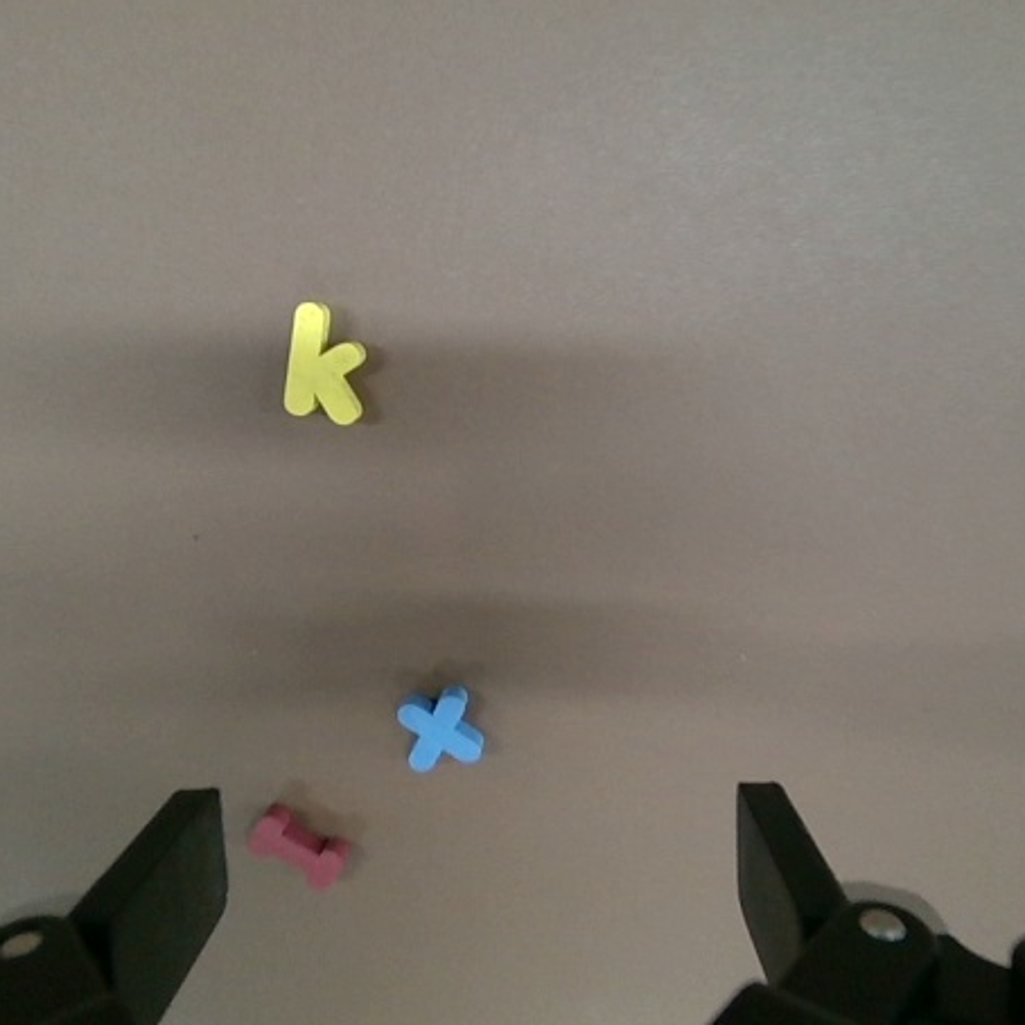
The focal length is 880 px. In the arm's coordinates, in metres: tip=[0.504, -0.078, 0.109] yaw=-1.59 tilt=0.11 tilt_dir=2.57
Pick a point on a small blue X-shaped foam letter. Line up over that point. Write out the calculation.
Small blue X-shaped foam letter: at (439, 730)
Spot straight below the gripper: (521, 598)
Gap right in the picture ≈ -0.027 m
Gap up in the picture ≈ -0.042 m
Picture right, in the arm's axes = (cos(yaw), sin(yaw)) = (cos(-1.59), sin(-1.59)) = (-0.019, -1.000)
Picture up, in the arm's axes = (-sin(yaw), cos(yaw)) = (1.000, -0.019)
Move = gap right · picture right + gap up · picture up = -0.027 · (-0.019, -1.000) + (-0.042) · (1.000, -0.019) = (-0.041, 0.028) m
Goal = tip + move = (0.504, -0.078) + (-0.041, 0.028) = (0.463, -0.050) m
Length of the move = √((-0.041)² + 0.028²) = 0.050 m
Lined up before moving (within 0.02 m)? 0.050 ≥ 0.02, so no
